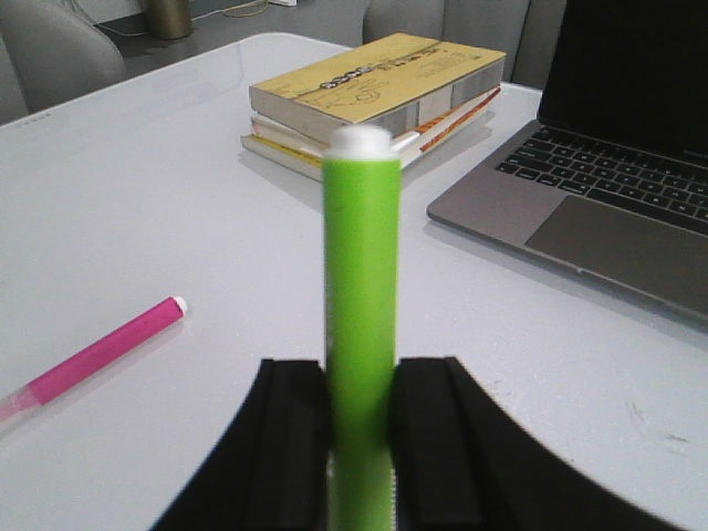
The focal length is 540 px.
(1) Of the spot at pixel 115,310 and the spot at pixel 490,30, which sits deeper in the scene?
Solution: The spot at pixel 490,30.
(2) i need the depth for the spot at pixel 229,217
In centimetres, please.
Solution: 45.5 cm.
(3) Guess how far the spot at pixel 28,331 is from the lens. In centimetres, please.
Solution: 35.9 cm.
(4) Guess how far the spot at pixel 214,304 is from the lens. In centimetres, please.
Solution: 37.2 cm.
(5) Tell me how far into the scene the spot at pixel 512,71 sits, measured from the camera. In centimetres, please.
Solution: 94.0 cm.
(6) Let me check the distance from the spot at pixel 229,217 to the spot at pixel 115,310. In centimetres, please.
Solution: 12.3 cm.
